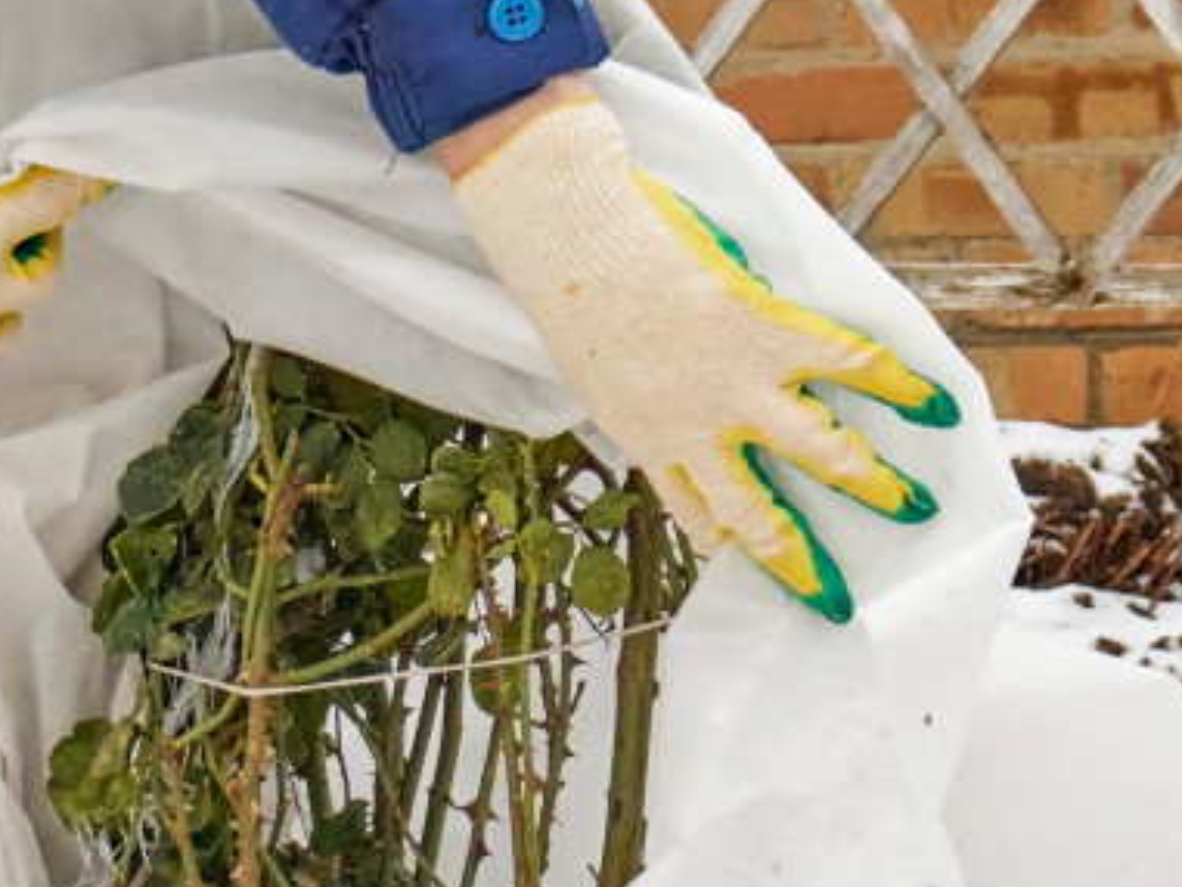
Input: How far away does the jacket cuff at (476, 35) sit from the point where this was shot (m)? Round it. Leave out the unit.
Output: 1.9
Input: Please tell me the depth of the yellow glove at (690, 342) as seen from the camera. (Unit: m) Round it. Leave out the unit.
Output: 1.9
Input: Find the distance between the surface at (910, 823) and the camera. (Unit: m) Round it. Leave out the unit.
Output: 1.8
